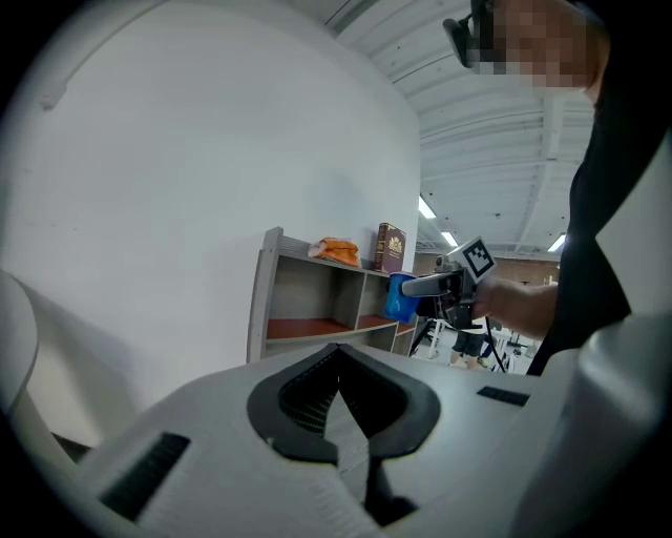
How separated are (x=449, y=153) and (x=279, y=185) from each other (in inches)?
87.79

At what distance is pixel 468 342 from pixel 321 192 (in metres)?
3.07

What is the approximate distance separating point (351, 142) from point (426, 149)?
1.69 metres

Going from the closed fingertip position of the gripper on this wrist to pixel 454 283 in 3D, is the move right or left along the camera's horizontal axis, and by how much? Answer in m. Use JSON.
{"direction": "right", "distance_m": 0.187}

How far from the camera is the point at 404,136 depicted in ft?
3.08

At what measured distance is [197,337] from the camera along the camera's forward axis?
332mm

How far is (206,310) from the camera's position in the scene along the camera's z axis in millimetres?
349

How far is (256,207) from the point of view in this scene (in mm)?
417

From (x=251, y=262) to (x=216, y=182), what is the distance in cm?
24.5

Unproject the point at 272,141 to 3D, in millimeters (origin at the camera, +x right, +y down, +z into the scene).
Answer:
(-208, -407, 414)

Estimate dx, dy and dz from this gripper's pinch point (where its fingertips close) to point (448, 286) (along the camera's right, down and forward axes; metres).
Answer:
(0.171, -0.022, 0.112)

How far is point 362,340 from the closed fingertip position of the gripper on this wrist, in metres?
0.74

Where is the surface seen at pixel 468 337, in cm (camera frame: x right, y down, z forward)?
(217.8, 117.4, 203.8)

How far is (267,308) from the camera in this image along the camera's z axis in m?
0.34

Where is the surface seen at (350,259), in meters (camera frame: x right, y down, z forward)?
(0.045, -0.026, 0.526)

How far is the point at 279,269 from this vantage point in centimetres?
47.9

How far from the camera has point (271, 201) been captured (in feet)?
1.45

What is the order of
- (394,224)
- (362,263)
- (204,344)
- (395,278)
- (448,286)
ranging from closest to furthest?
1. (448,286)
2. (395,278)
3. (204,344)
4. (362,263)
5. (394,224)

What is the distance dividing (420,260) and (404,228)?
5.81m

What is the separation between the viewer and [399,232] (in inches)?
28.21

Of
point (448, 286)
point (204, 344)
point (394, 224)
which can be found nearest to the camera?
point (448, 286)

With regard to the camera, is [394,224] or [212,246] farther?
[394,224]

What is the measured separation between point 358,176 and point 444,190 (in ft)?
8.51

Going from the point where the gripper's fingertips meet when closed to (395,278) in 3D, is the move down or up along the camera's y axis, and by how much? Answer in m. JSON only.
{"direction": "up", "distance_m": 0.031}

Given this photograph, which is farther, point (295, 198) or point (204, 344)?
point (295, 198)

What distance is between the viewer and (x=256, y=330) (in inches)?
14.31
